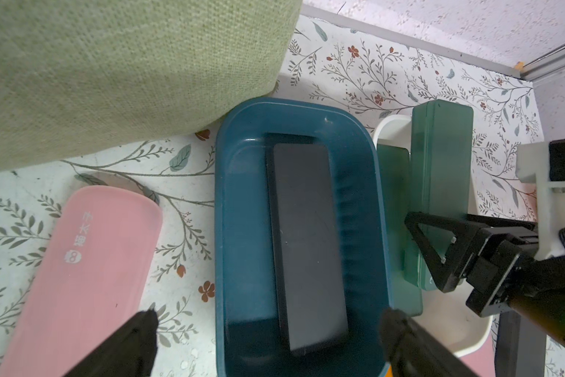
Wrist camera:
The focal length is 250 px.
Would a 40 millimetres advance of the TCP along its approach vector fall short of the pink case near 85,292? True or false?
True
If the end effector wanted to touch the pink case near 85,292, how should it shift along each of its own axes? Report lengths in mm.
In the gripper's own frame, the offset from the fingertips to the pink case near 85,292 is 154 millimetres to the left, 77 millimetres down and 80 millimetres forward.
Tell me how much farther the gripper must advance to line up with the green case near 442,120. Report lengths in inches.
Approximately 8.1 inches.
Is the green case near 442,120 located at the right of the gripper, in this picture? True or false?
True
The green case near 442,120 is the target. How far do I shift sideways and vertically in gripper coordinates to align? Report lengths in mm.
Move the gripper 181 millimetres to the right and 25 millimetres up.
